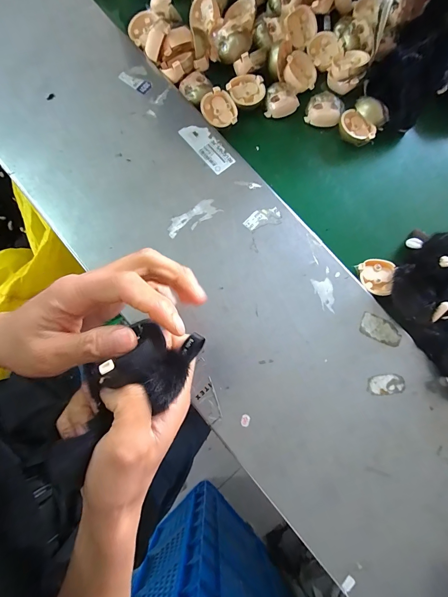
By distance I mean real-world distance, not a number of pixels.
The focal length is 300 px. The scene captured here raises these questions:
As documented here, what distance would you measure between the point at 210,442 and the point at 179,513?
0.687 ft

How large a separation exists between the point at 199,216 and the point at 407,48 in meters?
0.335

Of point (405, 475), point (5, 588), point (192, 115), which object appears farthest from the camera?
point (192, 115)

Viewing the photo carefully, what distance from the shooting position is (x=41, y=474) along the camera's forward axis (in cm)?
36.8

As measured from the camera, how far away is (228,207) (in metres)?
0.377

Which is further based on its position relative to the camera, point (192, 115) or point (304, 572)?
point (304, 572)

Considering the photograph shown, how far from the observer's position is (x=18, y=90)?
1.327 feet

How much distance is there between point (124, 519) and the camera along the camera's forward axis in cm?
20.9

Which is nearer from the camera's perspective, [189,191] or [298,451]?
[298,451]

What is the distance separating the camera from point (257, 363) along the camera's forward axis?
1.132 feet

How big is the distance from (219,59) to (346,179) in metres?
0.243

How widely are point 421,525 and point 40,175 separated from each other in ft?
1.943

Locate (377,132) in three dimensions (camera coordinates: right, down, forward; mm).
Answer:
(209, -227, 415)

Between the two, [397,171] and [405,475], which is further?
[397,171]

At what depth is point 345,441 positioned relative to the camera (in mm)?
332

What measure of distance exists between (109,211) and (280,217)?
0.689 feet

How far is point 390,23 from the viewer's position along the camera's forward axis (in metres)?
0.439

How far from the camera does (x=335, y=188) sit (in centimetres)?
42.1

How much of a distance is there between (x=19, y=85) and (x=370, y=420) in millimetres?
608

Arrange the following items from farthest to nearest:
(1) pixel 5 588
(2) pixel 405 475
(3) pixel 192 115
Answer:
(3) pixel 192 115 → (2) pixel 405 475 → (1) pixel 5 588

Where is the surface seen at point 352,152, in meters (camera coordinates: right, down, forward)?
(0.182, -0.207, 0.432)

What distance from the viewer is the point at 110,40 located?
0.424 metres

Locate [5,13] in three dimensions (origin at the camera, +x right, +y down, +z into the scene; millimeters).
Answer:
(-309, -405, 432)
